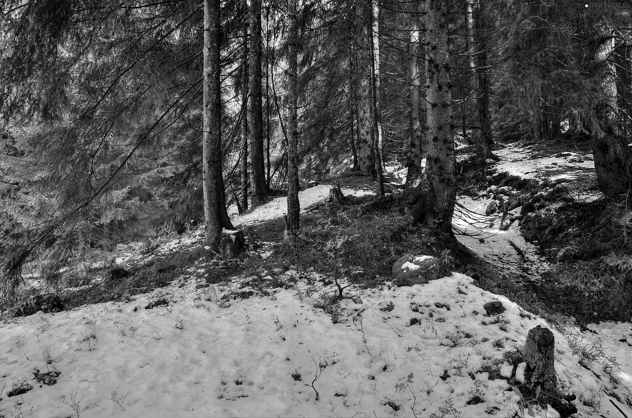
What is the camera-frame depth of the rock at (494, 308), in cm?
475.0
